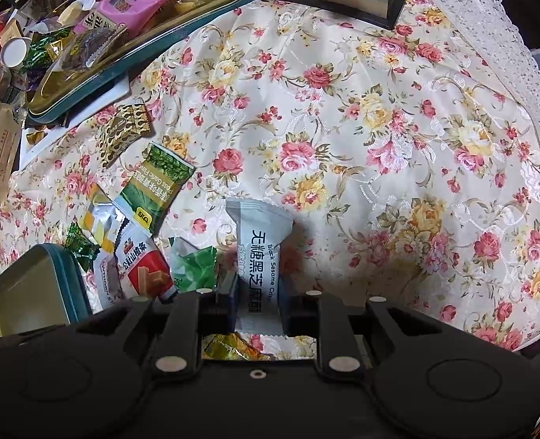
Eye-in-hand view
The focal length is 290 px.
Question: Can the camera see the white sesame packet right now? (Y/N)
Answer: Y

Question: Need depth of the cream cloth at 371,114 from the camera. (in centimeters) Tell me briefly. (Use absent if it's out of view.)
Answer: 21.3 centimetres.

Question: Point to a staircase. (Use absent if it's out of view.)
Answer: absent

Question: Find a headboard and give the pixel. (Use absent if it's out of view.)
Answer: absent

